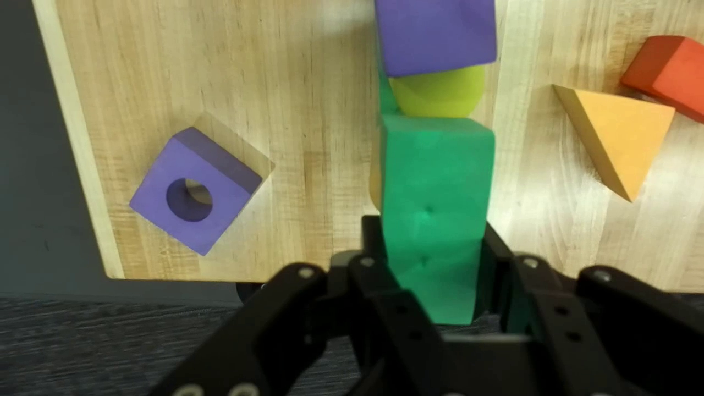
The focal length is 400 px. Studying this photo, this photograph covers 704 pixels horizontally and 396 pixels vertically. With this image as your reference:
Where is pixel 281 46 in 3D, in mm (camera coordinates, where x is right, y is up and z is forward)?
(-55, 119, 315)

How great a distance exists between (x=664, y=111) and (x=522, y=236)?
141 mm

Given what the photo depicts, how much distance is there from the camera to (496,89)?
31.8 centimetres

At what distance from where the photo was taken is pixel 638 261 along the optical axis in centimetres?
36.5

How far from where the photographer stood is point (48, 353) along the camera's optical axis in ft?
5.944

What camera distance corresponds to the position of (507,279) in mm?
130

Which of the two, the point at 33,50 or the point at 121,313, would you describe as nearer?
the point at 33,50

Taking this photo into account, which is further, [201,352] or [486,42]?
[486,42]

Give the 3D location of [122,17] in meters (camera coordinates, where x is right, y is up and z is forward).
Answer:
(-0.179, 0.141, 0.315)

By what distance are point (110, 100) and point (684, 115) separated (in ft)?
1.526

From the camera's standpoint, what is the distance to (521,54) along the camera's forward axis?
1.010 ft

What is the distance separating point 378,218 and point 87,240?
1.770 m

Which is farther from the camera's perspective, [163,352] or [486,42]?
[163,352]

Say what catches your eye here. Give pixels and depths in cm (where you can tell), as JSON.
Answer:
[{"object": "green block", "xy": [437, 165], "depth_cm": 14.1}, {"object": "orange cylinder", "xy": [375, 185]}]

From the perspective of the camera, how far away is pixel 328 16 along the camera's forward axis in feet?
1.001

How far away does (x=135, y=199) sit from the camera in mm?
328

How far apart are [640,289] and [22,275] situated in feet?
7.011

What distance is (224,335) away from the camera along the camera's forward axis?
92 mm
